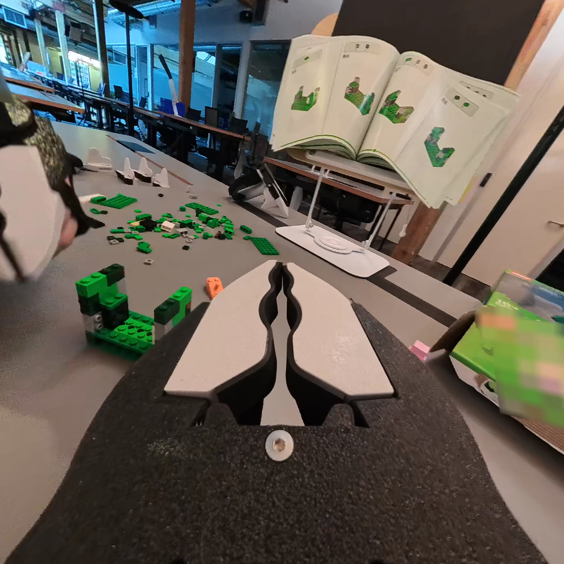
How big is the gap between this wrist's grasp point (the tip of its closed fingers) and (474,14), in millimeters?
532

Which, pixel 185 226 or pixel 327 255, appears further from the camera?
pixel 327 255

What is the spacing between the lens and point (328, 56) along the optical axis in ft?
1.28

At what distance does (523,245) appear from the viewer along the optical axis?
8.994 ft

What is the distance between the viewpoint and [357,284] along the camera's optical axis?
0.40 m

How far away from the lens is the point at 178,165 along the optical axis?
1.03m

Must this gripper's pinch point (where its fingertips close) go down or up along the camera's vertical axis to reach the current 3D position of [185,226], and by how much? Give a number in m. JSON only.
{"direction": "up", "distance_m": 0.088}

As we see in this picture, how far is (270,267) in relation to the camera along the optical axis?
0.12 meters

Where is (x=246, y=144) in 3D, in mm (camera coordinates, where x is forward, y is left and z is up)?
(3432, 509, 1988)

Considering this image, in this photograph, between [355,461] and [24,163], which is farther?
[24,163]

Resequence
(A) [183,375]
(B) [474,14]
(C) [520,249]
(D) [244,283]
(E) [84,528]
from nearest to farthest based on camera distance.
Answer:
(E) [84,528], (A) [183,375], (D) [244,283], (B) [474,14], (C) [520,249]

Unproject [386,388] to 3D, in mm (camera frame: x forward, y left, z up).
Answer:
(65, -28, -29)

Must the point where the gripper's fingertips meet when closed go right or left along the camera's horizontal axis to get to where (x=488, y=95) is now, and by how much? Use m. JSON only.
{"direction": "right", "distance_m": 0.320}

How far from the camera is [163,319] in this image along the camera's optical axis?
0.504ft

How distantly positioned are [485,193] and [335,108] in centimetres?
354.0

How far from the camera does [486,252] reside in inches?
116.50

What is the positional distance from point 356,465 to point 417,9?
0.60 m

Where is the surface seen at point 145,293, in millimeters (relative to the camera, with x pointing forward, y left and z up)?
(247, 143, -12)

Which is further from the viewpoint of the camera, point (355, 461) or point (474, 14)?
point (474, 14)

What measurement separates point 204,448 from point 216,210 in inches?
20.74

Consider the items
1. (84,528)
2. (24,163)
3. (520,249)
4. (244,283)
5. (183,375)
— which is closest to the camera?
(84,528)

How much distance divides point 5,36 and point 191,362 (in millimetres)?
8124

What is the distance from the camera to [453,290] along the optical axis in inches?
19.02

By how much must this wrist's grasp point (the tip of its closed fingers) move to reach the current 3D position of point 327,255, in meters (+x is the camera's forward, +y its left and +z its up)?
(0.320, -0.089, 0.043)

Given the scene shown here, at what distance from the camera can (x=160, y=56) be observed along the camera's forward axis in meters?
2.91

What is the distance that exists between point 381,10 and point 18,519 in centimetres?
66.7

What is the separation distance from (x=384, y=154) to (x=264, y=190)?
1.100ft
